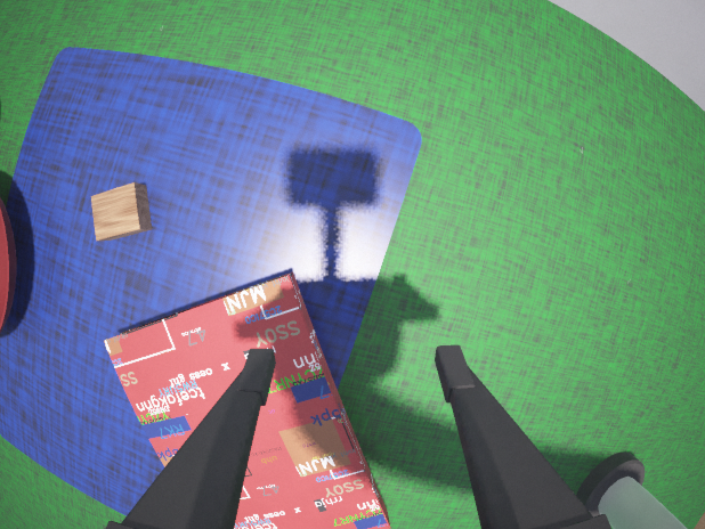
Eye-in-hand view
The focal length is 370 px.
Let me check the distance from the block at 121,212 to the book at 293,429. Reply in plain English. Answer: Looks like 0.198 meters.
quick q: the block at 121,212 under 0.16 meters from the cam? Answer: No
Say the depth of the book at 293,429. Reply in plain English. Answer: Maybe 0.238 meters.
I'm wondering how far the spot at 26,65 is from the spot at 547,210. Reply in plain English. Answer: About 0.516 meters, straight-line.
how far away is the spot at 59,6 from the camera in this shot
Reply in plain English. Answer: Depth: 0.226 meters.
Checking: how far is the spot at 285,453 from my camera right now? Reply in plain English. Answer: 0.239 meters from the camera.
